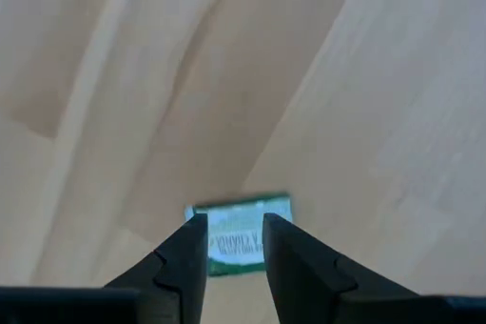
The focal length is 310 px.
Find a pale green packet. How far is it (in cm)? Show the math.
Location: (236, 257)
Edge pixels: (237, 201), (247, 272)
Apparent span = √((247 - 237)² + (272 - 201)²) = 72 px
Real span ≈ 3.6 cm
Depth = focal length × real span / apparent span = 310 × 3.6 / 72 = 15.5 cm
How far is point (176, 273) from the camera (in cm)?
6.4
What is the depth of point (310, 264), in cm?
6.7
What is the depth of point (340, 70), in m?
0.132
